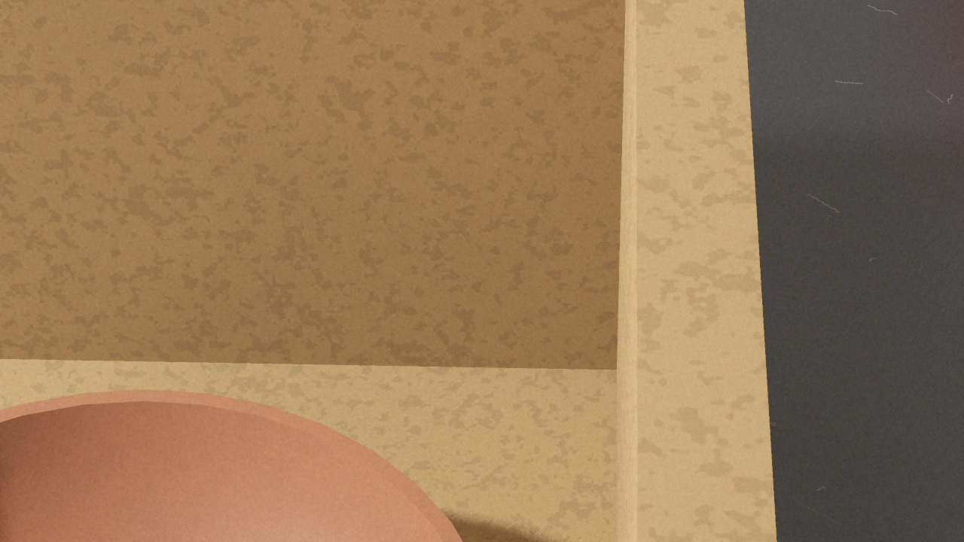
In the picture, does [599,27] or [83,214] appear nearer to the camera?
[599,27]

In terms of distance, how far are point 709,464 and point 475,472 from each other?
0.234 m

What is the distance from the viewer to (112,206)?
0.475 meters

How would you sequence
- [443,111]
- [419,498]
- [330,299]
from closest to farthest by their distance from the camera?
[419,498], [443,111], [330,299]

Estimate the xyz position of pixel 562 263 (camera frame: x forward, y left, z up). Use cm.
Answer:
(47.9, -1.6, 0.2)

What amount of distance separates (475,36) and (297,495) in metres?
0.089

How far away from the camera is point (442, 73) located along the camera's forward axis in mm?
450

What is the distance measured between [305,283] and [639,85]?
7.99 inches

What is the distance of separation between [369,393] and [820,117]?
0.137 metres

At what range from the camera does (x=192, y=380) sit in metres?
0.497

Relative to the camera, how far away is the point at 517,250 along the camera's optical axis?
0.478m

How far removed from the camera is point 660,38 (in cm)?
29.9

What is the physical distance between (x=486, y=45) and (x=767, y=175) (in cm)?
12.3

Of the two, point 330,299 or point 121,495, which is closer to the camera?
point 121,495

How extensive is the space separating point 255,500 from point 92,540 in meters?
0.031

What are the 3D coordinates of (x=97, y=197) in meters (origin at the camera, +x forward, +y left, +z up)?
(0.474, 0.075, 0.014)

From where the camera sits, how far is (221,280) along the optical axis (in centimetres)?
48.6

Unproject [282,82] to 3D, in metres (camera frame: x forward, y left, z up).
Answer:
(0.453, 0.037, 0.035)

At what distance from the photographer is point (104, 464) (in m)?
0.442

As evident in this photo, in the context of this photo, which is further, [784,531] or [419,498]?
[784,531]

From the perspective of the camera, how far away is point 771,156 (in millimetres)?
554

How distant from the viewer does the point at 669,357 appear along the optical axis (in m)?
0.256

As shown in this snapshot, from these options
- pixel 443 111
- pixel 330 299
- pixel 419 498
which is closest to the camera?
pixel 419 498
